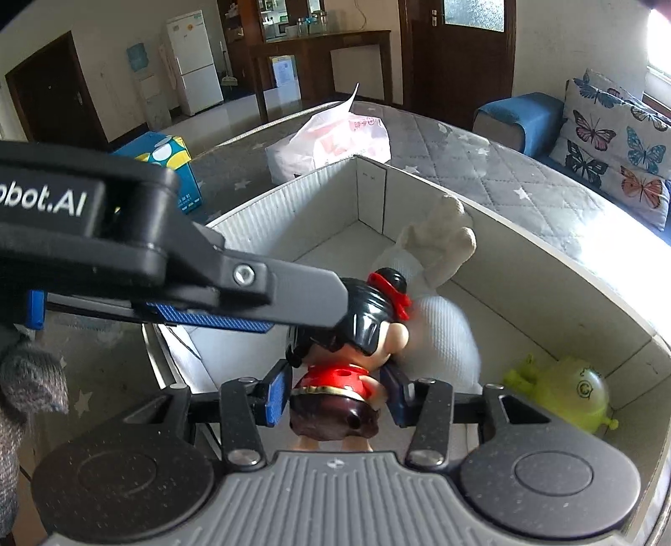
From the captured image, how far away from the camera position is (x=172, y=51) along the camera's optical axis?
2577mm

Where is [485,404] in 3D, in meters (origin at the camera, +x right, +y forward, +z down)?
(0.044, 0.078, 0.033)

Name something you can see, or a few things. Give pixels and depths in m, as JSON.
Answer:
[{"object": "open white cardboard box", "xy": [293, 197], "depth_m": 0.219}, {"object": "white plush toy", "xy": [436, 303], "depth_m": 0.158}, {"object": "green toy", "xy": [575, 390], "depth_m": 0.112}]

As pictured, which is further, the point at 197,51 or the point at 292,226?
the point at 197,51

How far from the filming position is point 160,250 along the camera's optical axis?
0.153ft

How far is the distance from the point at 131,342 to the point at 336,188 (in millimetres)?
218

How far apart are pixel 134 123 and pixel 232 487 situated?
15.267 ft

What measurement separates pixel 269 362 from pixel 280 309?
0.116 meters

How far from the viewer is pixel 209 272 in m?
0.068

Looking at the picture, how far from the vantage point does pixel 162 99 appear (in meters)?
3.094

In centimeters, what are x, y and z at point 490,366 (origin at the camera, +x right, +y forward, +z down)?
(10.0, 17.7, 4.9)

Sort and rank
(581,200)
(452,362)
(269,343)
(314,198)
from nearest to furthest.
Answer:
(452,362) → (269,343) → (314,198) → (581,200)

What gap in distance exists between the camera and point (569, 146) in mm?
933

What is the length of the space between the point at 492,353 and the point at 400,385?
112 mm

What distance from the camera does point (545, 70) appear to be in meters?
1.077

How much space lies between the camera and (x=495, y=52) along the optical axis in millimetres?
1355

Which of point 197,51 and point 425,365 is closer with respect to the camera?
point 425,365

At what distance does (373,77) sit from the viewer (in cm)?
208.3
